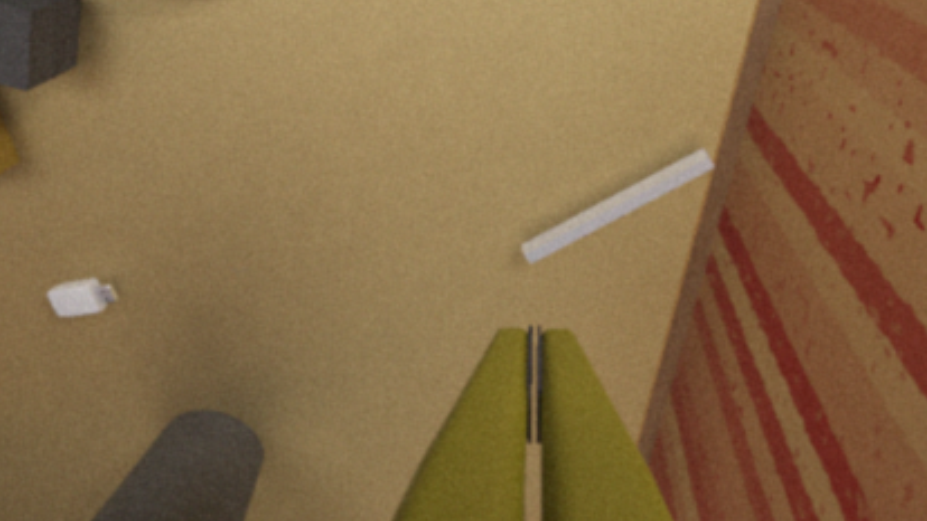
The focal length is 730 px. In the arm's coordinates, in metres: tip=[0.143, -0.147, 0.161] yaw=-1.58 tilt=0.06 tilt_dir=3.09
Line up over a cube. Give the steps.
Cube: at (16, 27)
Where the gripper would land: (538, 113)
Offset right in the picture ≈ -0.170 m
Offset up in the picture ≈ 0.040 m
Picture right, in the arm's axes = (cos(yaw), sin(yaw)) = (cos(-1.58), sin(-1.58)) = (-0.009, -1.000)
Picture up, in the arm's axes = (-sin(yaw), cos(yaw)) = (1.000, -0.009)
Move = offset right × picture right + offset up × picture up = -0.170 × (-0.009, -1.000) + 0.040 × (1.000, -0.009) = (0.042, 0.170) m
Target = tip + move = (0.143, -0.147) + (0.042, 0.170) = (0.185, 0.023) m
Distance to move = √(0.042² + 0.170²) = 0.175 m
Already lined up (within 0.02 m)? 0.175 ≥ 0.02, so no
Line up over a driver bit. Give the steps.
Driver bit: at (616, 206)
Where the gripper would land: (538, 113)
Offset right in the picture ≈ 0.031 m
Offset up in the picture ≈ -0.035 m
Picture right, in the arm's axes = (cos(yaw), sin(yaw)) = (cos(-1.58), sin(-1.58)) = (-0.009, -1.000)
Picture up, in the arm's axes = (-sin(yaw), cos(yaw)) = (1.000, -0.009)
Move = offset right × picture right + offset up × picture up = 0.031 × (-0.009, -1.000) + (-0.035) × (1.000, -0.009) = (-0.035, -0.031) m
Target = tip + move = (0.143, -0.147) + (-0.035, -0.031) = (0.108, -0.178) m
Distance to move = √((-0.035)² + (-0.031)²) = 0.047 m
Already lined up (within 0.02 m)? 0.047 ≥ 0.02, so no
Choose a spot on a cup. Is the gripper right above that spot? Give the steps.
Cup: at (173, 508)
Where the gripper would land: (538, 113)
Offset right in the picture ≈ -0.143 m
Offset up in the picture ≈ -0.145 m
Picture right, in the arm's axes = (cos(yaw), sin(yaw)) = (cos(-1.58), sin(-1.58)) = (-0.009, -1.000)
Picture up, in the arm's axes = (-sin(yaw), cos(yaw)) = (1.000, -0.009)
Move = offset right × picture right + offset up × picture up = -0.143 × (-0.009, -1.000) + (-0.145) × (1.000, -0.009) = (-0.144, 0.144) m
Target = tip + move = (0.143, -0.147) + (-0.144, 0.144) = (-0.001, -0.003) m
Distance to move = √((-0.144)² + 0.144²) = 0.204 m
Lined up (within 0.02 m)? 0.204 ≥ 0.02, so no
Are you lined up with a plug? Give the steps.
Plug: at (81, 298)
Where the gripper would land: (538, 113)
Offset right in the picture ≈ -0.191 m
Offset up in the picture ≈ -0.081 m
Picture right, in the arm's axes = (cos(yaw), sin(yaw)) = (cos(-1.58), sin(-1.58)) = (-0.009, -1.000)
Picture up, in the arm's axes = (-sin(yaw), cos(yaw)) = (1.000, -0.009)
Move = offset right × picture right + offset up × picture up = -0.191 × (-0.009, -1.000) + (-0.081) × (1.000, -0.009) = (-0.079, 0.192) m
Target = tip + move = (0.143, -0.147) + (-0.079, 0.192) = (0.064, 0.045) m
Distance to move = √((-0.079)² + 0.192²) = 0.208 m
Lined up (within 0.02 m)? 0.208 ≥ 0.02, so no
